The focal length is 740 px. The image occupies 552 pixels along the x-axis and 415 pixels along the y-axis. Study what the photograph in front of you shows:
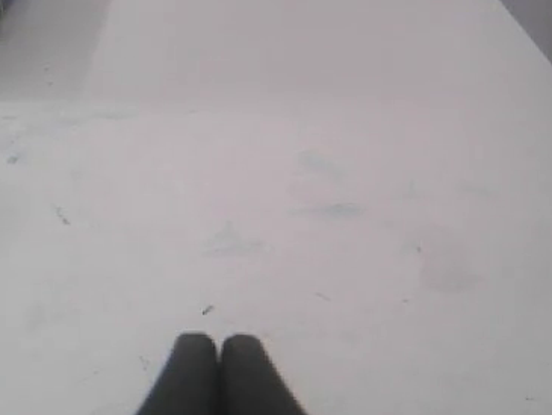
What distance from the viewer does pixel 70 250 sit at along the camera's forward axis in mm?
325

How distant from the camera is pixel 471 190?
0.384 meters

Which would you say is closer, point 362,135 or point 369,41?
point 362,135

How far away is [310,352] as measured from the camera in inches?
11.28

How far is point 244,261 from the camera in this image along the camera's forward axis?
32.7cm

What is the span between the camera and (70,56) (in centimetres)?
48.9

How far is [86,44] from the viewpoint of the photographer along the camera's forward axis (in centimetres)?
50.6

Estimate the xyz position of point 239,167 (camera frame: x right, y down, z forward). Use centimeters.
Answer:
(-1.9, -2.1, 38.9)

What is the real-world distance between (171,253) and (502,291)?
0.141 meters

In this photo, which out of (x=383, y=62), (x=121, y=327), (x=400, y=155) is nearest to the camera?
(x=121, y=327)

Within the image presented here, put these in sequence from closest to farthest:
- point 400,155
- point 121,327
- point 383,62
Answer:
point 121,327, point 400,155, point 383,62

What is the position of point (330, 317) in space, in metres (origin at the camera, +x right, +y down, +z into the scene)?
(0.021, 0.044, 0.303)

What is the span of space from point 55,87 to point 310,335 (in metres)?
0.251

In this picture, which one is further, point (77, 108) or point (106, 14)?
point (106, 14)

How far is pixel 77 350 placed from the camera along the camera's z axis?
27.8 cm

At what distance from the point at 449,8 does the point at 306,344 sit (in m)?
0.388

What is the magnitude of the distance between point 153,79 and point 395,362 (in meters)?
0.258

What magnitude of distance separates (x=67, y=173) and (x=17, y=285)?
8.6cm

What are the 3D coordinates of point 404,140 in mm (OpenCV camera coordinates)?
(71, -38, 422)

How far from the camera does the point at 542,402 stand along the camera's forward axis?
0.276 m

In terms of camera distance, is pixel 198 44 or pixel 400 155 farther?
pixel 198 44

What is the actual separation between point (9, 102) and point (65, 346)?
0.679 ft

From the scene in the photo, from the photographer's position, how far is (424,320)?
305 mm
